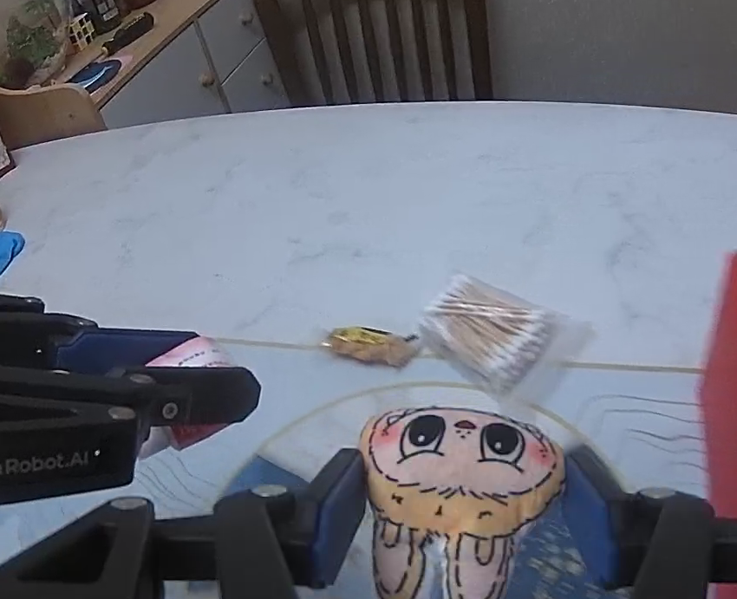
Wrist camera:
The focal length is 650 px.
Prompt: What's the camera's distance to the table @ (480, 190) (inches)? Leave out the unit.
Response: 19.7

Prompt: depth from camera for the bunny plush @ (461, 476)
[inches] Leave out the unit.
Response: 5.1

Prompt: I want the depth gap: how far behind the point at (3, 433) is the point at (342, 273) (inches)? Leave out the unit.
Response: 13.9

